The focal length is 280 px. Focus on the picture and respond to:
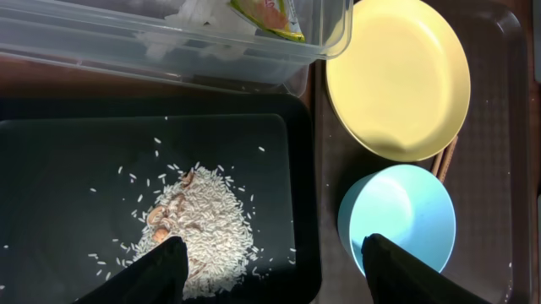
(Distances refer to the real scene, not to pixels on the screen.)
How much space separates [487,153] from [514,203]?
8.0 cm

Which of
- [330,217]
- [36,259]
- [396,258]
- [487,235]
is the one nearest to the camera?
[396,258]

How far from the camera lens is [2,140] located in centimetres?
21.7

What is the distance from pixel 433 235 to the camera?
279 millimetres

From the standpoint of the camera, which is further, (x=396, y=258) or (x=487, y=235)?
(x=487, y=235)

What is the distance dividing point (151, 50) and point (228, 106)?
0.08 m

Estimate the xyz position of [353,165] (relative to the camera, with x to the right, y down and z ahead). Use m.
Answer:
(0.088, 0.013, 0.298)

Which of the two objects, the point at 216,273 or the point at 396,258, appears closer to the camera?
the point at 396,258

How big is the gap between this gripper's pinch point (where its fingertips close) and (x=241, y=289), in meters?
0.19

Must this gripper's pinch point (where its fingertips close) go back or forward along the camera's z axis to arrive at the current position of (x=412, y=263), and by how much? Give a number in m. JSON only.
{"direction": "back", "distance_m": 0.026}

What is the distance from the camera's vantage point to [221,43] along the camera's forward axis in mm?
172

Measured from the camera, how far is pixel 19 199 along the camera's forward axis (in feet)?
0.71

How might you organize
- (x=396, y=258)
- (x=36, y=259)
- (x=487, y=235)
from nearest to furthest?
(x=396, y=258), (x=36, y=259), (x=487, y=235)

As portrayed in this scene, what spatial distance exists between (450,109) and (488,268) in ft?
0.68

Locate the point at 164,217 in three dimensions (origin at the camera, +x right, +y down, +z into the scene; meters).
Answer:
(-0.096, 0.057, 0.242)

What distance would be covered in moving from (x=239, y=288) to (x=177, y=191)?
0.358 ft

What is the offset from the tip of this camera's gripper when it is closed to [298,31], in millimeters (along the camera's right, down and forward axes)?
(19, -115, 88)

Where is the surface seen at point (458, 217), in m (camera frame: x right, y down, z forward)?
(0.227, 0.079, 0.332)

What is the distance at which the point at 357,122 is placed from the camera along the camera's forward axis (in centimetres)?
29.7

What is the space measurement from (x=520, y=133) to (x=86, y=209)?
0.52m

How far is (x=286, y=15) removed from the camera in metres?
0.19

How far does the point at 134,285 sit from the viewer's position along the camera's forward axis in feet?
0.20

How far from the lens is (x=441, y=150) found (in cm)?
29.8

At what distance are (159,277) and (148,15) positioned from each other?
0.25m

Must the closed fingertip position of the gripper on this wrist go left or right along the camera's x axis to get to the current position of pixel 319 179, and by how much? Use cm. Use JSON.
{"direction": "right", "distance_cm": 5.0}

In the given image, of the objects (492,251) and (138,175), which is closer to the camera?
(138,175)

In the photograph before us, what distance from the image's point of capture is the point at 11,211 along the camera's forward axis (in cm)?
21.6
